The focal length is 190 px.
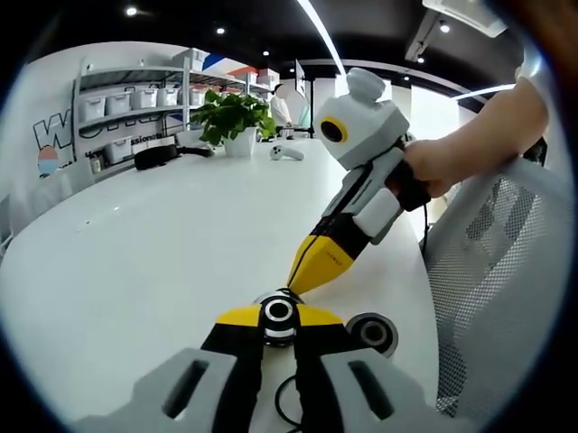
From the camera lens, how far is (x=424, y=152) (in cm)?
12.6

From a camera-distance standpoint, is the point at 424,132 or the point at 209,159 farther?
the point at 424,132

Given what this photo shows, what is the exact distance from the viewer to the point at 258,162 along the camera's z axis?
0.65 metres

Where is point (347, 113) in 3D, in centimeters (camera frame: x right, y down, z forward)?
(4.9, -8.4, 12.8)

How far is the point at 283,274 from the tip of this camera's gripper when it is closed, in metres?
0.07

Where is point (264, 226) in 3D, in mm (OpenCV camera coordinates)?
(-29, 10, 260)

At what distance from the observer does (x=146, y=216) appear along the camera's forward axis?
284 mm

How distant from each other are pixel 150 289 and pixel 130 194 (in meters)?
0.41

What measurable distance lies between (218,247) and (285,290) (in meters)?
0.11

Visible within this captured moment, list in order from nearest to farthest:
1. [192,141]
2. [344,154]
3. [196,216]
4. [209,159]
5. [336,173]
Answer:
[344,154] < [196,216] < [336,173] < [209,159] < [192,141]

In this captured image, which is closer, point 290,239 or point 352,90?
point 352,90

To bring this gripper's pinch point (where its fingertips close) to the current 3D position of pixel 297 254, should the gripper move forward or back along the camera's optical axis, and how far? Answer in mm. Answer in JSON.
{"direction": "forward", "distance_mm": 41}

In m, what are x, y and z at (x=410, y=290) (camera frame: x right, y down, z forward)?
(0.128, 0.072, 0.154)

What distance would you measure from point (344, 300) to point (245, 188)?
0.32m

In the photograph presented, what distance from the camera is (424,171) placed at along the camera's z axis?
130 millimetres

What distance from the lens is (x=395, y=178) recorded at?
4.62 inches

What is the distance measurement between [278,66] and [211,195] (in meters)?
5.63

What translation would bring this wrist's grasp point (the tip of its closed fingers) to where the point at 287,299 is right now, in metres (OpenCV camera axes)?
(-0.002, -0.001, 0.015)

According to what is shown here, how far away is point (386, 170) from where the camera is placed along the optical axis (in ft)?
0.39

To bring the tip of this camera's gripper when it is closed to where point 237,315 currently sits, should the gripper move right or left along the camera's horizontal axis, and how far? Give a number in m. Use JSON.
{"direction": "left", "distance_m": 0.030}

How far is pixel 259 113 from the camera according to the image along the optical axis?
67.3 cm

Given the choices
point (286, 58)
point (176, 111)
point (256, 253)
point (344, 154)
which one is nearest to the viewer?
point (344, 154)

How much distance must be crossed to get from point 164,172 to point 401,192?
2.355ft

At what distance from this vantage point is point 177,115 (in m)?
2.27

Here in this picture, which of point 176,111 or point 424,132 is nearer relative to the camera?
point 176,111

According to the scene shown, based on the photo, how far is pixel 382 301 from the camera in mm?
146

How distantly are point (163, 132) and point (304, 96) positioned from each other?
2051 millimetres
